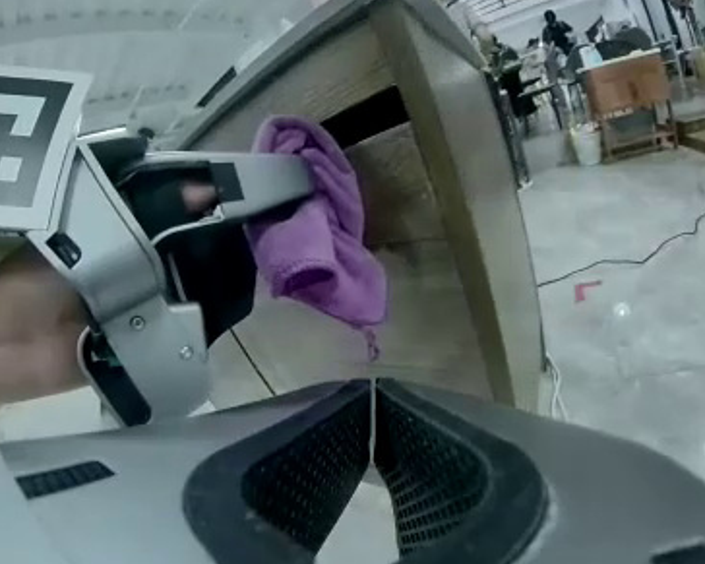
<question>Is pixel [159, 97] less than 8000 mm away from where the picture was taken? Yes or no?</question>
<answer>yes</answer>
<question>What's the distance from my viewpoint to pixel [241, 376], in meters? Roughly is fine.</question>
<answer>It's roughly 0.53 m from the lens.</answer>
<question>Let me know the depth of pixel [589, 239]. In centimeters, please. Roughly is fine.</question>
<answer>Its depth is about 105 cm.</answer>
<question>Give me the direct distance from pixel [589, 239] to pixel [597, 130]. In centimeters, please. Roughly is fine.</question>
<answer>About 138 cm.</answer>
